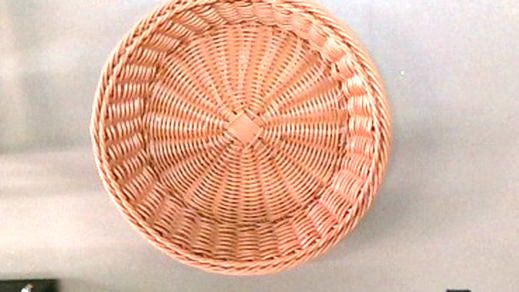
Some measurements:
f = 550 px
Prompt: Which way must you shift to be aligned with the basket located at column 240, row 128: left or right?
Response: Left

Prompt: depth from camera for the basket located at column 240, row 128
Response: Roughly 58.1 cm

